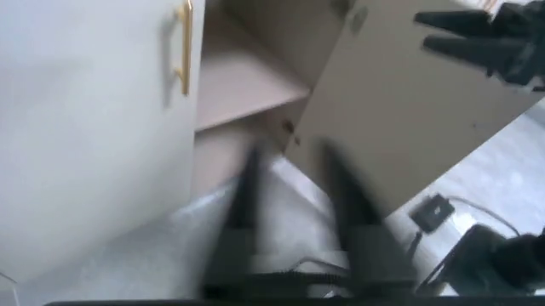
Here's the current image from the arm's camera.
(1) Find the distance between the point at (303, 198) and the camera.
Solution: 107.0 cm.
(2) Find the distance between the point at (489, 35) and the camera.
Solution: 30.5 cm.
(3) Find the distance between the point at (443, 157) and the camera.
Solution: 60.6 cm.
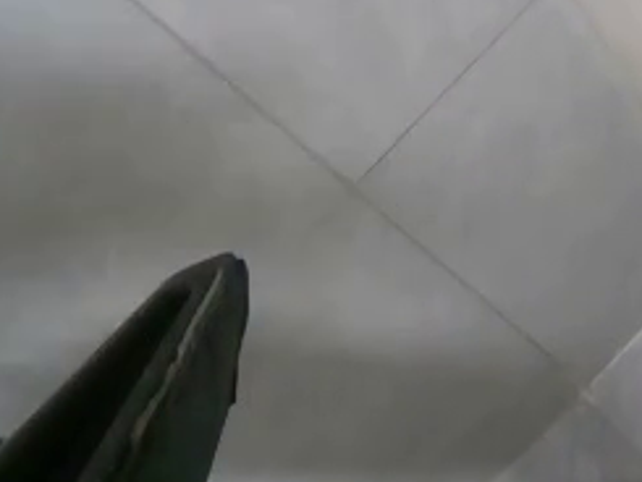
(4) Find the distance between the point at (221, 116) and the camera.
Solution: 65.8 cm.
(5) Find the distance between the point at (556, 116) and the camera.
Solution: 73.3 cm.
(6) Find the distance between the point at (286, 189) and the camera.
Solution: 69.5 cm.
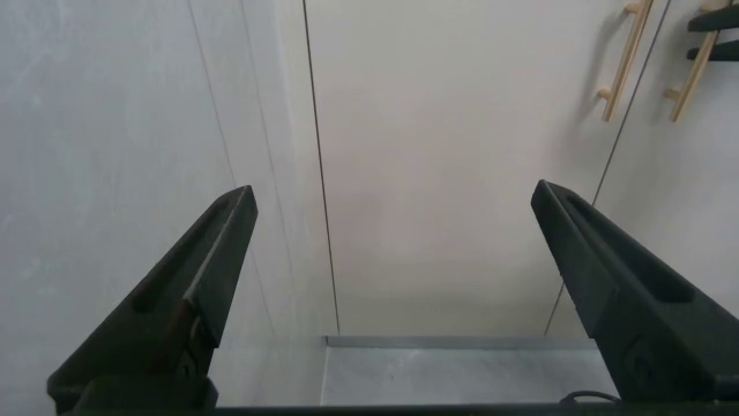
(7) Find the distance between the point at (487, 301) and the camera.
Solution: 77.4 cm.
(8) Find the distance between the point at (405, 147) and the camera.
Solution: 55.9 cm.
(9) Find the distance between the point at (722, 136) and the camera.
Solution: 51.9 cm.
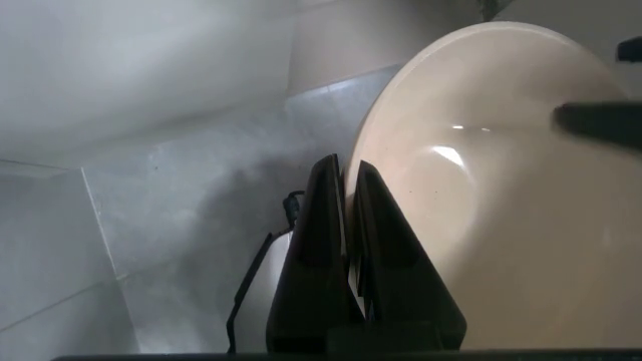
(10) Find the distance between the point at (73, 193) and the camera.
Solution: 61.5 cm.
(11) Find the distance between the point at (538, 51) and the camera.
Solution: 13.3 cm.
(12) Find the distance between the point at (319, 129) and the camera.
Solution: 75.4 cm.
